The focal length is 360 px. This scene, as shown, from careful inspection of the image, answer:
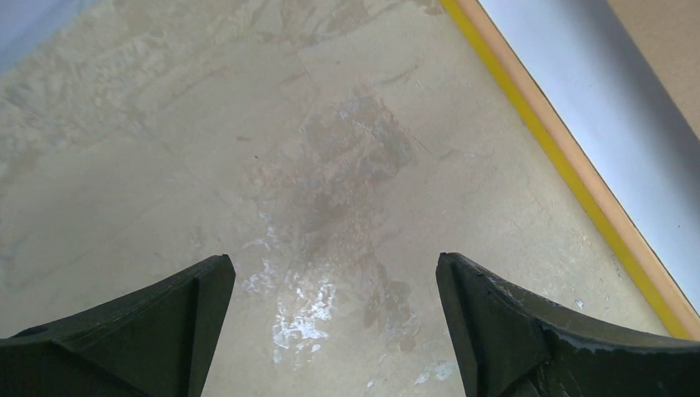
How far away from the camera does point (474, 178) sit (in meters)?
0.296

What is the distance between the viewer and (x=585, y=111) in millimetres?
297

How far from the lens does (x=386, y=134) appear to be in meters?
0.302

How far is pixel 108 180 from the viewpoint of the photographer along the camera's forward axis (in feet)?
1.009

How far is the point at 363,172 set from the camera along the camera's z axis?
0.300m

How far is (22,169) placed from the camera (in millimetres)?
311

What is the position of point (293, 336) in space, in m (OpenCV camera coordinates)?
(-0.047, 0.113, 0.291)

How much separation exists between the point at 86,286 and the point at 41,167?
4.41 inches

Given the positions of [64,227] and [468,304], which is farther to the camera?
[64,227]

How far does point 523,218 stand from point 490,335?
0.217 m

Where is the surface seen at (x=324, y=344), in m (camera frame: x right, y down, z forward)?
(-0.021, 0.119, 0.290)

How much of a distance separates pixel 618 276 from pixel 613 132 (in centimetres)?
11.9

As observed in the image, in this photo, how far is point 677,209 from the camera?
0.285m

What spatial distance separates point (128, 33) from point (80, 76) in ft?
0.187

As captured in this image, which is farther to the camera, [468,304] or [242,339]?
[242,339]

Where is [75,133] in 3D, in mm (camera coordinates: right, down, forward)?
(-241, -57, 312)

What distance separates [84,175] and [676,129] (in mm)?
506

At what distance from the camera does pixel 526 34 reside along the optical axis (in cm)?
30.3

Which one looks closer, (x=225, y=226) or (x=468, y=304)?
(x=468, y=304)

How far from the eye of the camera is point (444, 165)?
0.977ft

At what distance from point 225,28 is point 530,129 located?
27.8 centimetres
